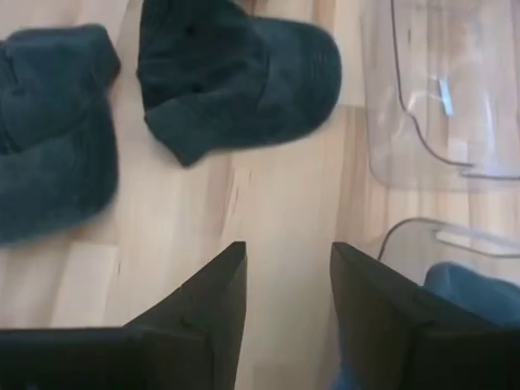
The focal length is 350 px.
(1) If the image is revealed gradually from the bottom up, which of the stitched brim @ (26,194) or the dark grey hat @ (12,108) appears last?
Solution: the dark grey hat
(2) Ranked by vertical place in the image, with rank 1 nearest the top edge, which of the stitched brim or the dark grey hat has the lower-numbered rank?
Solution: the dark grey hat
(3) Viewed in portrait after a clockwise quarter-turn, does the stitched brim lie toward the top or bottom?
Solution: top
(4) The dark grey hat should sit in the middle of the final image. Adding canvas is not allowed, only trimming: which side, left or right?
Solution: right
